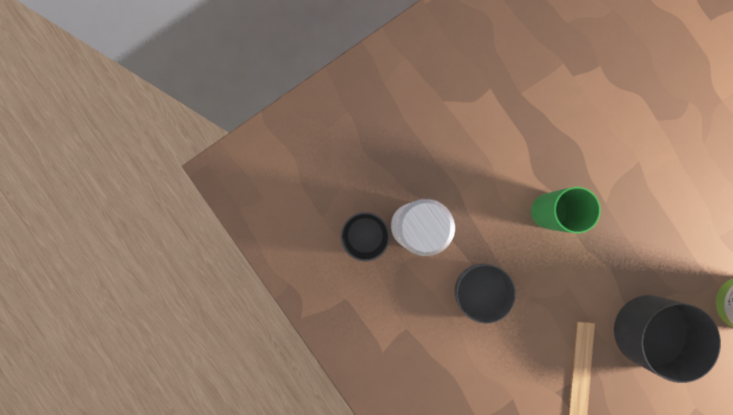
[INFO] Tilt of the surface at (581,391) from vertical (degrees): 90
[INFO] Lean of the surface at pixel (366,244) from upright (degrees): 90
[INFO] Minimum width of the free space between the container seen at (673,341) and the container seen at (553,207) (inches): 5
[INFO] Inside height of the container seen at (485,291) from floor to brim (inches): 1
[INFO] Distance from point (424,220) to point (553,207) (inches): 6
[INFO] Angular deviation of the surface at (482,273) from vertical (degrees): 90
